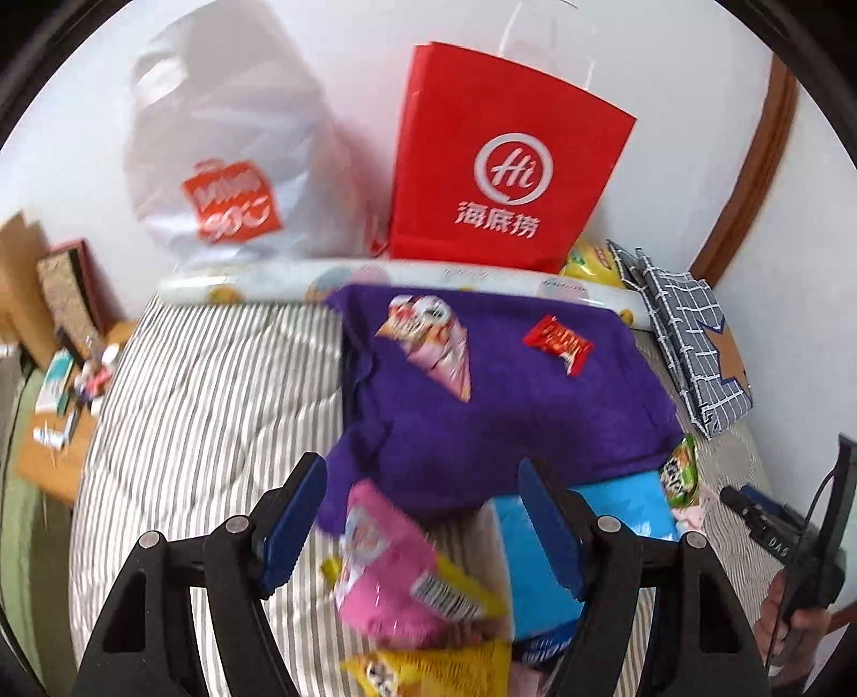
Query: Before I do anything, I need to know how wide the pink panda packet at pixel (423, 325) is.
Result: 5.4 cm
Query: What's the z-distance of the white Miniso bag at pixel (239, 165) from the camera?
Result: 20.7 cm
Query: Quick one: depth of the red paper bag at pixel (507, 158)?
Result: 27.4 cm
